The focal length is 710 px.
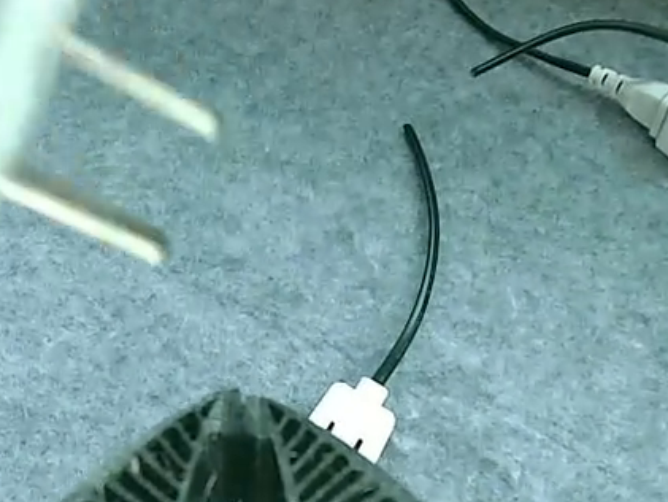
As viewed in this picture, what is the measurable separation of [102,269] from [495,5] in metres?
0.22

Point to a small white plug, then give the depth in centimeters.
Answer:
(353,417), 26.1 centimeters

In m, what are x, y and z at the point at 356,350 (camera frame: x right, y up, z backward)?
(0.009, -0.040, -0.286)

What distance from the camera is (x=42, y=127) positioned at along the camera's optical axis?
338 millimetres

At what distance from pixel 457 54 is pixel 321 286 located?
128 millimetres

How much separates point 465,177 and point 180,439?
228 millimetres

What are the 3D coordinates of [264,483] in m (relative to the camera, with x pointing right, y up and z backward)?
(-0.011, -0.036, -0.110)

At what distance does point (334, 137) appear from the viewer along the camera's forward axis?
1.065 feet

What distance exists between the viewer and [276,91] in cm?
33.6

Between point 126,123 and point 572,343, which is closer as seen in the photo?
point 572,343

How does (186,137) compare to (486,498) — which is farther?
(186,137)

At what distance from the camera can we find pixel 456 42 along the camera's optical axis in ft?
1.11

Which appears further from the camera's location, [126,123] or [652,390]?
[126,123]

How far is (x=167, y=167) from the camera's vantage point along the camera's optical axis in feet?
1.06

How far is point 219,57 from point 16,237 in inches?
4.99

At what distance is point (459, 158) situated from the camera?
31.6 centimetres

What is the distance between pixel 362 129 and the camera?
325 millimetres

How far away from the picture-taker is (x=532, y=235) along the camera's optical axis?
0.30 meters
